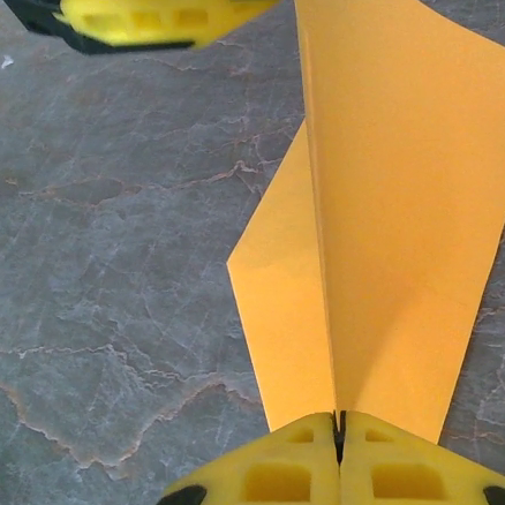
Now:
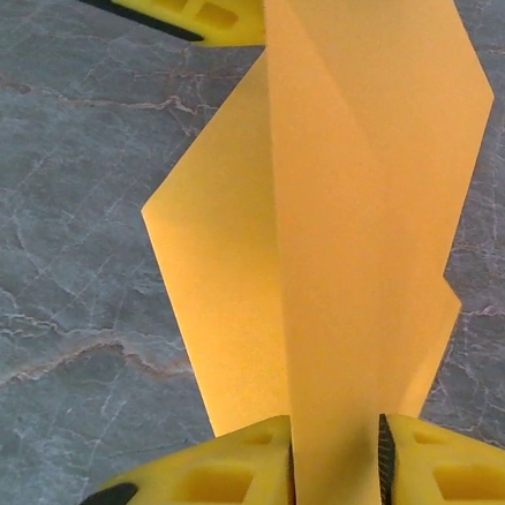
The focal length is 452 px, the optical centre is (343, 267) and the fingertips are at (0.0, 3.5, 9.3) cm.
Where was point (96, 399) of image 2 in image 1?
[211, 431]
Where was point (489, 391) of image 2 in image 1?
out of view
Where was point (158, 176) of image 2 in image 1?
[235, 235]
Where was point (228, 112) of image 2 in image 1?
[288, 162]
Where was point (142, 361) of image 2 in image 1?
[240, 395]
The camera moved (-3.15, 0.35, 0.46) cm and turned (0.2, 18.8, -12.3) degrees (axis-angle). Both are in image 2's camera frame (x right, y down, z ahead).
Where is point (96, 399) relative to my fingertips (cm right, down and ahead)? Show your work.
Same point in image 1: (211, 431)
Lens distortion: small
Without the rotation = (211, 431) rotated by (-0.2, -18.8, 12.3) degrees = (-15, 408)
Parallax in x = -15 − 96 = -111 px
Pixels from centre = -15 − 343 = -358 px
Depth = (focal length × move right − pixels from centre × move ahead) ÷ parallax = (452 × (-3.15) − (-358) × 0.46) ÷ (-111) = (-1423.8 − (-164.68)) ÷ (-111) = -1259.12 ÷ (-111) = 11.3 cm
Right of the camera = (x − centre x) × depth ÷ focal length = (96 − 343) × 11.3 ÷ 452 = -6.2 cm
Down from the camera = (y − centre y) × depth ÷ focal length = (399 − 267) × 11.3 ÷ 452 = 3.3 cm
Offset = (right, down, depth) − fingertips = (-6.2, 3.3, 11.3) − (0.0, 3.5, 9.3) = (-6.2, -0.2, 2.0) cm
Between the fingers? no
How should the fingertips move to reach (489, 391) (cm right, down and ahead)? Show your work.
Same point in image 1: out of view, so can't triangulate
Depth ≈ 11.9 cm
Right of the camera = (x − centre x) × depth ÷ focal length = (489 − 343) × 11.9 ÷ 452 = 3.8 cm
Down from the camera = (y − centre y) × depth ÷ focal length = (391 − 267) × 11.9 ÷ 452 = 3.3 cm
Offset = (right, down, depth) − fingertips = (3.8, 3.3, 11.9) − (0.0, 3.5, 9.3) = (3.8, -0.2, 2.6) cm
Between the fingers? no
